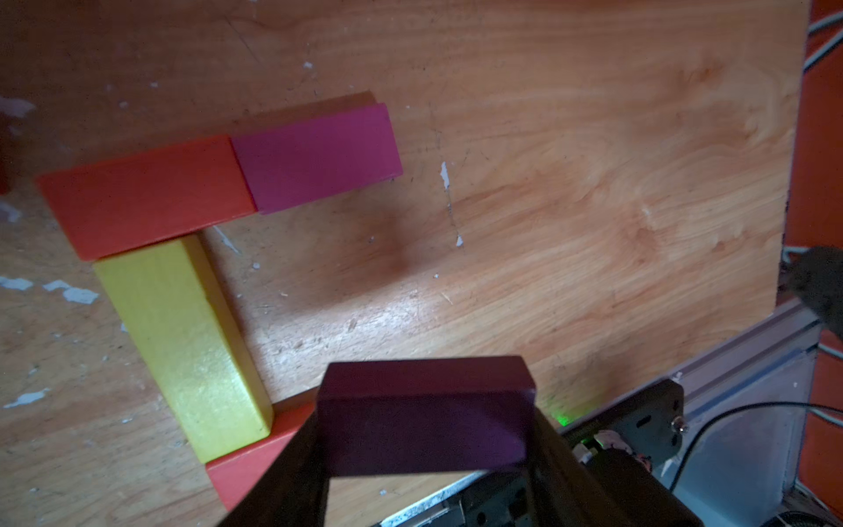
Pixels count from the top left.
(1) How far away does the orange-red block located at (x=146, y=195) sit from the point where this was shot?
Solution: About 4.1 inches.
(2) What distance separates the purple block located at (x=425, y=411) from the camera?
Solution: About 3.0 inches.
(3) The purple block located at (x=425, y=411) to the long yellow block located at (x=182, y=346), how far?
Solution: 4.1 inches
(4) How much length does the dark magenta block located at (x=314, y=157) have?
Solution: I'd say 2.4 inches.
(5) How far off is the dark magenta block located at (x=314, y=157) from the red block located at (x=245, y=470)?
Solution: It comes to 5.3 inches.
